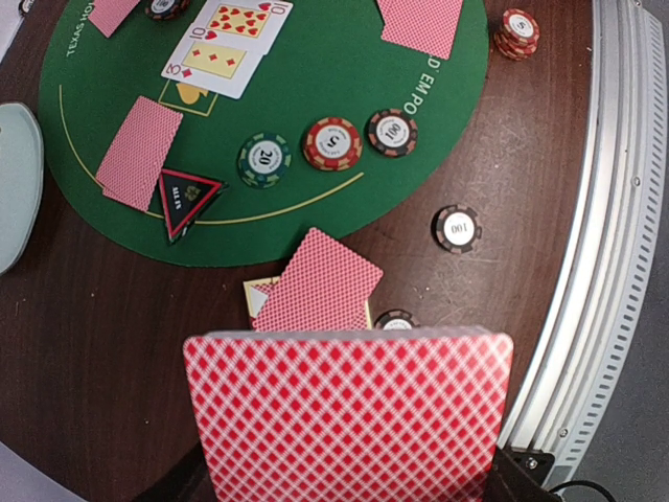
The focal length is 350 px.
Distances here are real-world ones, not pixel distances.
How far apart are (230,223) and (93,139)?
17.2cm

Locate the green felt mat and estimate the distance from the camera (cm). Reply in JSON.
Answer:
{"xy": [345, 74], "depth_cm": 26.9}

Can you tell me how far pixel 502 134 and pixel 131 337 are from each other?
381 millimetres

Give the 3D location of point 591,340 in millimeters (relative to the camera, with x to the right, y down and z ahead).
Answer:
(245, 78, 284)

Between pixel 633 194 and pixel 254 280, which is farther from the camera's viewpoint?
pixel 633 194

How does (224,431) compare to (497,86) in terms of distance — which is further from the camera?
(497,86)

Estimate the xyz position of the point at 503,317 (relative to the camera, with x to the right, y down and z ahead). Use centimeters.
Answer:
(14.0, 4.9, 28.4)

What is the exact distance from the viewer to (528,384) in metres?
0.288

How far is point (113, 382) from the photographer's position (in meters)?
0.278

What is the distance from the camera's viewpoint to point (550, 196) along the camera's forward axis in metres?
0.280

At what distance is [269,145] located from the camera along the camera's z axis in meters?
0.261

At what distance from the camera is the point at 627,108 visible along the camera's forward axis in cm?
27.5

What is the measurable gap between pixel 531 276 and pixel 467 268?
64 millimetres

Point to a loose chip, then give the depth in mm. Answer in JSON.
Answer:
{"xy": [458, 227], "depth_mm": 273}

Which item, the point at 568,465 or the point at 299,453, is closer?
the point at 299,453

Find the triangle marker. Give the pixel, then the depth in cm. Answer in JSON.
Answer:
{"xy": [185, 199], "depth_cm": 26.1}

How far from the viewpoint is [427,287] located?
0.281 metres

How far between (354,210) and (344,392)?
0.732 ft

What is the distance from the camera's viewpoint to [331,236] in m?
0.275

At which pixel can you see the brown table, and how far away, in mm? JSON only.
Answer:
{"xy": [105, 346], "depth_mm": 276}

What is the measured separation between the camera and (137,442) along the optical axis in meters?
0.281
